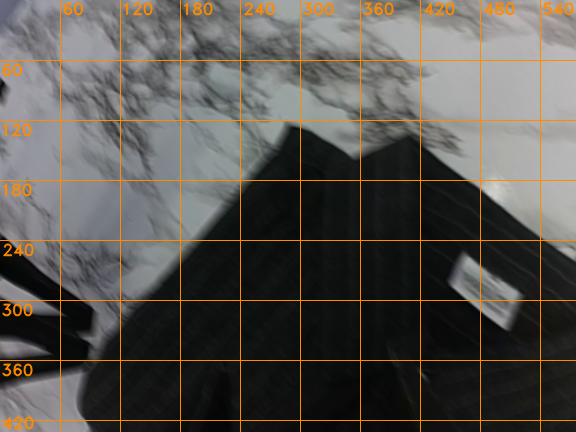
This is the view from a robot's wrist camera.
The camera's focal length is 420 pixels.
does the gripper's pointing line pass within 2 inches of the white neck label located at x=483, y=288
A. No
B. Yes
A. No
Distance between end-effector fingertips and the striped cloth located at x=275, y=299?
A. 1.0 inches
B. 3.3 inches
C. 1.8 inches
B. 3.3 inches
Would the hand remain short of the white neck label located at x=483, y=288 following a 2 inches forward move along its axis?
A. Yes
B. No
A. Yes
